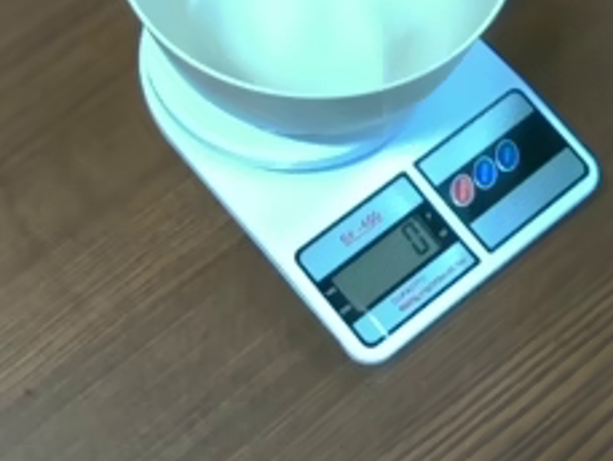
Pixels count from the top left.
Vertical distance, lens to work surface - 0.388 m
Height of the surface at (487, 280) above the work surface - 0.000 m
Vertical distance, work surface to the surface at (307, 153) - 0.040 m
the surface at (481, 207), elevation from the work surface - 0.020 m
